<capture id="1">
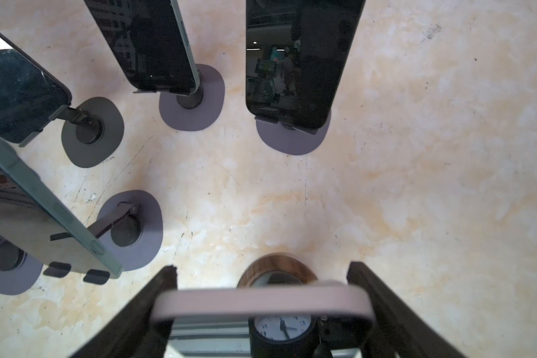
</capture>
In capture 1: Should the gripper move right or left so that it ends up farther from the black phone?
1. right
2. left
1.
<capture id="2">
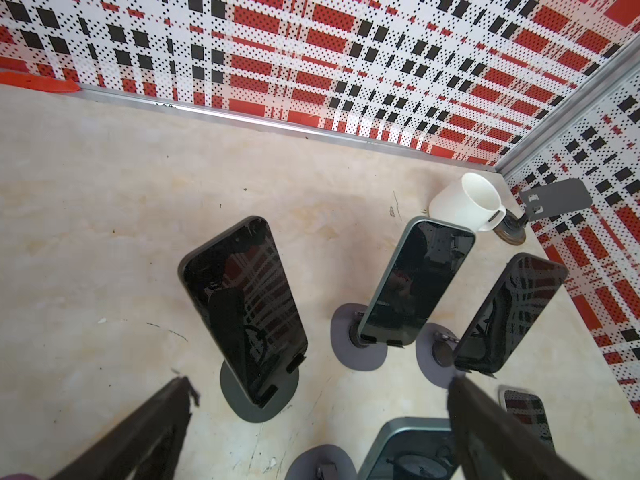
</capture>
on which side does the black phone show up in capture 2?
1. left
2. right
2.
